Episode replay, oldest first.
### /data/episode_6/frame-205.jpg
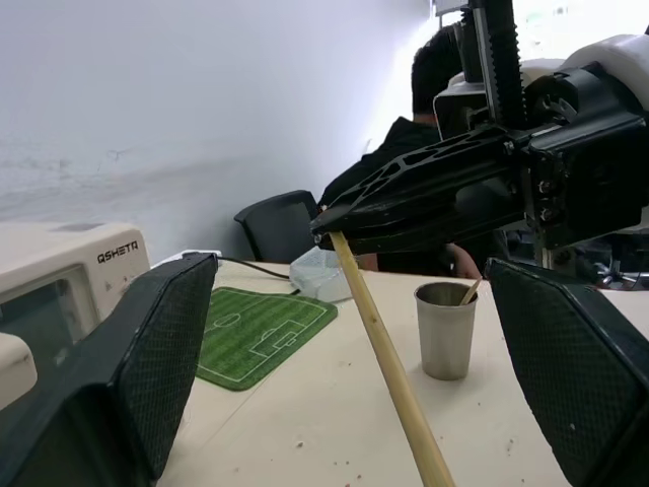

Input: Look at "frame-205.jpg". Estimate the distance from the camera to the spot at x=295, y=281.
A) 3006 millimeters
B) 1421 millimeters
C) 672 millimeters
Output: C
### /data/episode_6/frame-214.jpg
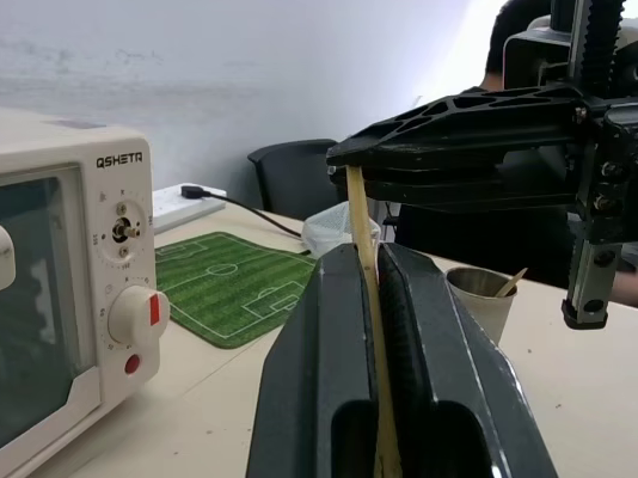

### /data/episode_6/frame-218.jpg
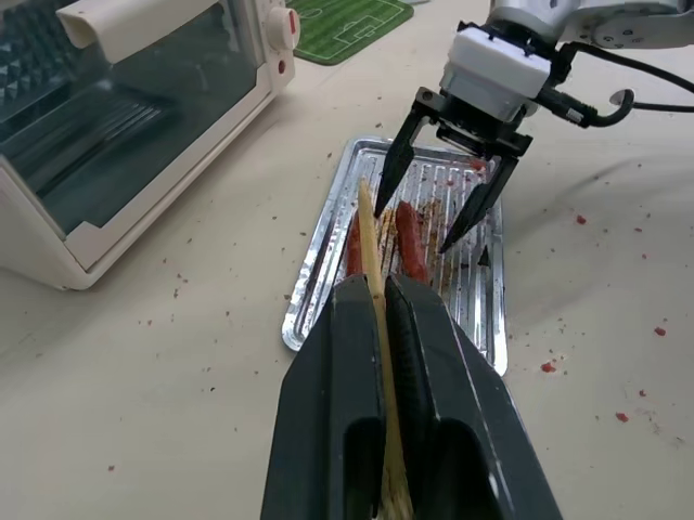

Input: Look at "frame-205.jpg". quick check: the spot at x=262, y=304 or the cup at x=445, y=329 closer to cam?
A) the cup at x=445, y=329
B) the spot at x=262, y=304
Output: A
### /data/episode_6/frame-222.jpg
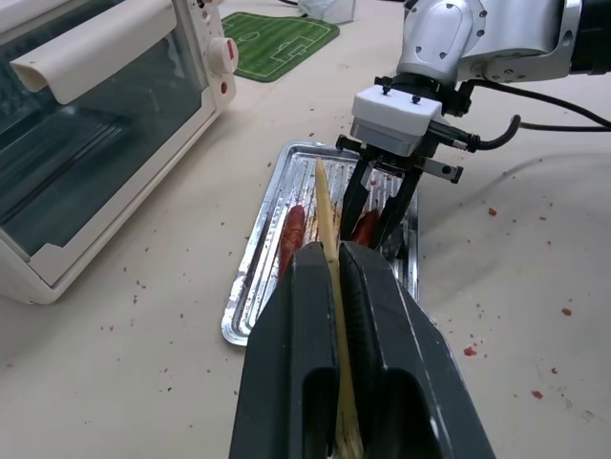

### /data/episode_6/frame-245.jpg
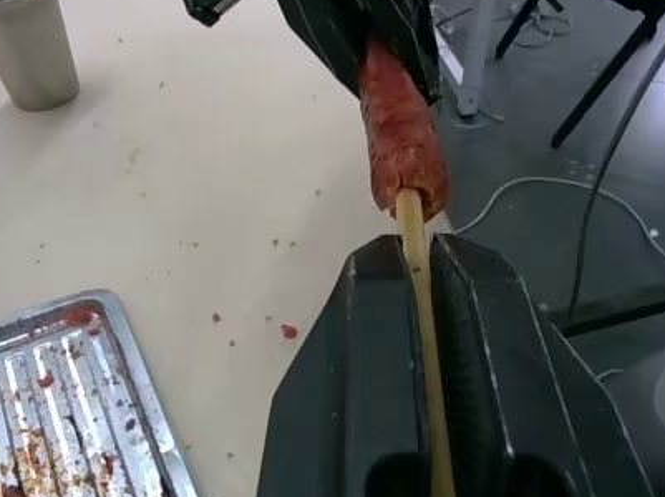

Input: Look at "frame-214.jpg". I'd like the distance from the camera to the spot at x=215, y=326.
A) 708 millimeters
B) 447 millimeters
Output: B
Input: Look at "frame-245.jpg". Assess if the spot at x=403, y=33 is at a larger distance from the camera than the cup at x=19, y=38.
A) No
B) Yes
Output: A
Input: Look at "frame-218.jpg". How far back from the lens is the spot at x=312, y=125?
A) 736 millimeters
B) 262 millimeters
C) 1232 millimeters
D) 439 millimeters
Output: D
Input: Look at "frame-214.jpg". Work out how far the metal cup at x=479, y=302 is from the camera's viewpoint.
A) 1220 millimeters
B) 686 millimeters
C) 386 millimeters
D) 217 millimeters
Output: C
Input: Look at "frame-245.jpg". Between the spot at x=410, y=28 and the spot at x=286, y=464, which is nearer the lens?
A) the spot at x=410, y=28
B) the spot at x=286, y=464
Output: B
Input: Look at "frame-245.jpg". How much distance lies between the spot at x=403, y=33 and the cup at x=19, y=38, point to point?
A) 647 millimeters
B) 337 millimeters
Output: B
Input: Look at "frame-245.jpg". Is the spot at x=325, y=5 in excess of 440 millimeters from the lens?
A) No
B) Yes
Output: A
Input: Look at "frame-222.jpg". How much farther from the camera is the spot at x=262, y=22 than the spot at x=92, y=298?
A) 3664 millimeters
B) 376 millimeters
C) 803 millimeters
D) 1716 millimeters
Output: B
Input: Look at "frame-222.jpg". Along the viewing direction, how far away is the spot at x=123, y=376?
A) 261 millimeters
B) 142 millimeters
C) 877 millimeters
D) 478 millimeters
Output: A
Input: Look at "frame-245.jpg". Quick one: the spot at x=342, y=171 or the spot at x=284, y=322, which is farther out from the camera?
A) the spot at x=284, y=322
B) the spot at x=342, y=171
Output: B
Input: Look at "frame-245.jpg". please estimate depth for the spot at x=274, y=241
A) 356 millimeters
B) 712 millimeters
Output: A
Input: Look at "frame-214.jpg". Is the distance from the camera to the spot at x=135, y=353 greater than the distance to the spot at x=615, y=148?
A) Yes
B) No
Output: A
